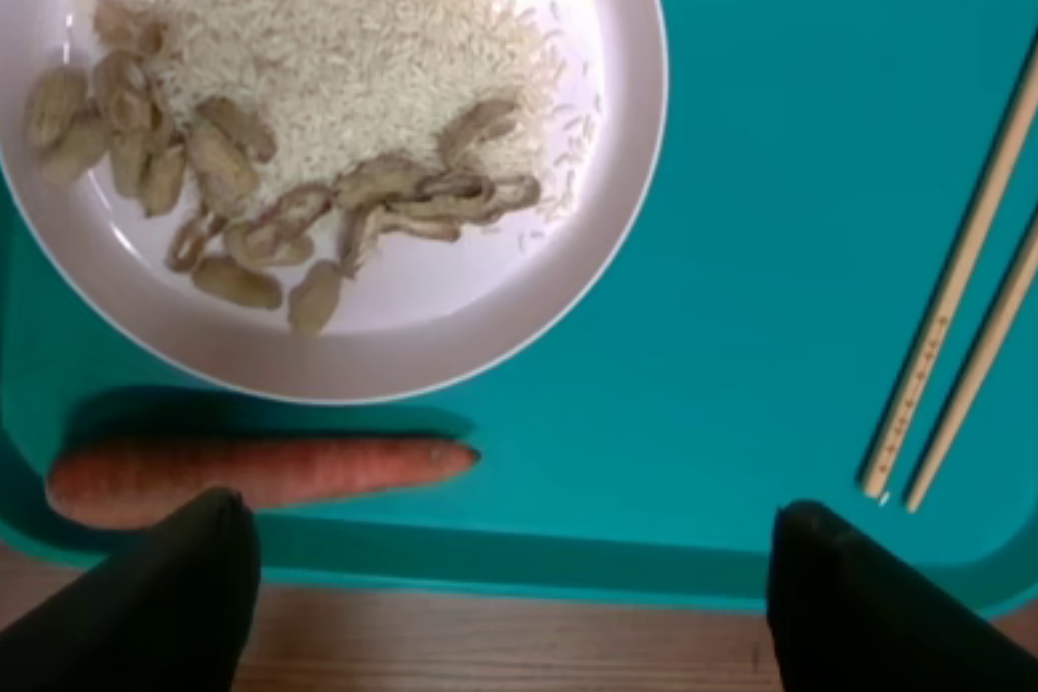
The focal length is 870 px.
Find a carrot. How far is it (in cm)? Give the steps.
Position in the image: (121, 480)
Edge pixels: (48, 489), (476, 460)
Size in the image = sqrt((476 - 48)^2 + (489 - 460)^2) = 429 px
Real size ≈ 12.7 cm
Distance = focal length * real size / size in the image = 870 * 12.7 / 429 = 25.8 cm
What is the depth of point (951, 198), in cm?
30.5
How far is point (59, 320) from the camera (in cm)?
26.0
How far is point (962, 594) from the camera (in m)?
0.34
